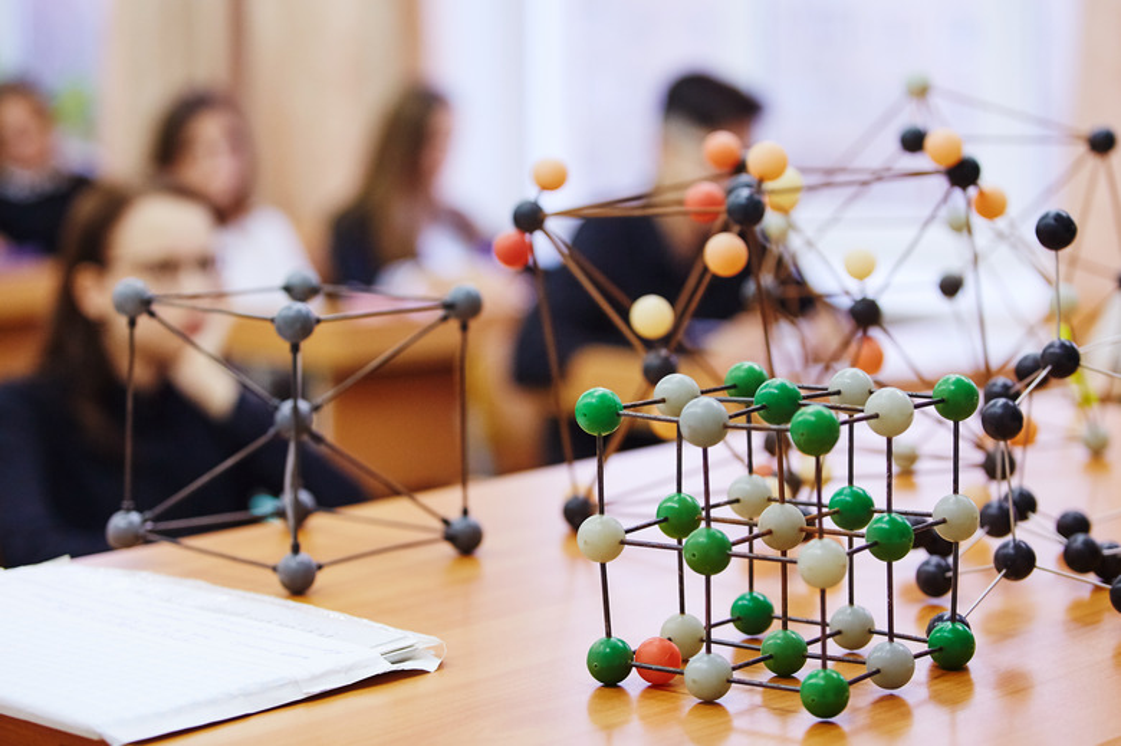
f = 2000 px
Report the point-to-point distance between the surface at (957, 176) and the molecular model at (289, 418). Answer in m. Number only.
0.49
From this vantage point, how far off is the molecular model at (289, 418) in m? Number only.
1.33
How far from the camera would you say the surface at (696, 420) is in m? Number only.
1.07
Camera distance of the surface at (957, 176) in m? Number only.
1.39
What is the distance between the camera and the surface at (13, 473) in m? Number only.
1.81
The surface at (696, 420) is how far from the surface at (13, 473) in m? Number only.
0.94
